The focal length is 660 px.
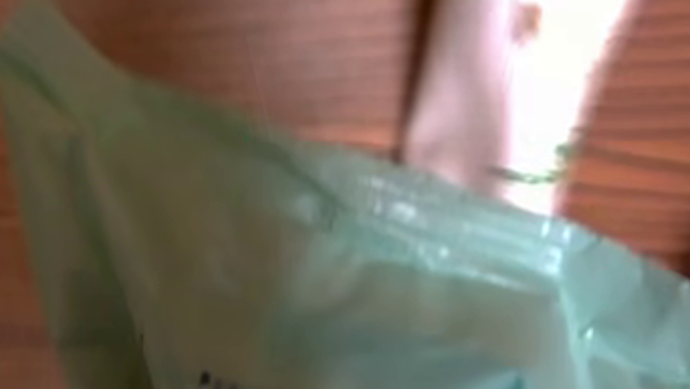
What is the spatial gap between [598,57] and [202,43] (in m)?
0.118

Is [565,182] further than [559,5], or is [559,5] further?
[565,182]

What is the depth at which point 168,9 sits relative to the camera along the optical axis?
0.210 m

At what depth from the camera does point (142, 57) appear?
212 mm

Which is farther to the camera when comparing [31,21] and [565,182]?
[565,182]

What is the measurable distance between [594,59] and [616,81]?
50mm

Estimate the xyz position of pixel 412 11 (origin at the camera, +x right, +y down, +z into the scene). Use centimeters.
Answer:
(2.1, -5.9, 22.3)

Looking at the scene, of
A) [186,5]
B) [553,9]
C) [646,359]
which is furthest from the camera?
[646,359]

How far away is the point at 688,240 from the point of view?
25.7 cm

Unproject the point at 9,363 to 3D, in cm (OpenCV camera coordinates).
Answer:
(-12.7, 6.4, 22.8)

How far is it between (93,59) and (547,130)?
0.457 ft

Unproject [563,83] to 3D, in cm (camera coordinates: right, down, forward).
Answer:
(5.8, -3.0, 19.2)

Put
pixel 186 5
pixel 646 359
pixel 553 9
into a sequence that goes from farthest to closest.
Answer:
pixel 646 359 → pixel 186 5 → pixel 553 9

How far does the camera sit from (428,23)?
225 millimetres

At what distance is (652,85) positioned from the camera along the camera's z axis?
0.792 ft

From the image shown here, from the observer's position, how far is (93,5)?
206 mm

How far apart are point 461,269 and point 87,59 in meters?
0.137

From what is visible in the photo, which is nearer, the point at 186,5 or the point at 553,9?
the point at 553,9

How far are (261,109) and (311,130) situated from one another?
18mm

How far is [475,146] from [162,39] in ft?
0.342

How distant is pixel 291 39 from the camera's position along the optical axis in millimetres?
219

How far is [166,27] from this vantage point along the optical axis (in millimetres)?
211

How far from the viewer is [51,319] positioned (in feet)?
0.698
